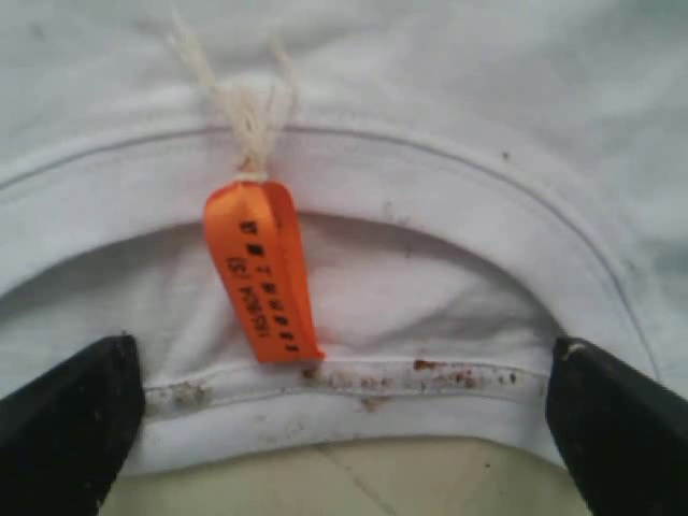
In the tool frame, the up-or-down offset from the tool line to the orange tag @ (x=263, y=270) is 3.0 cm up.
The camera is separated from the orange tag @ (x=263, y=270) by 10.1 cm.
The left/right gap between the gripper fingers and the orange tag @ (x=263, y=270) measures 1.7 cm left.
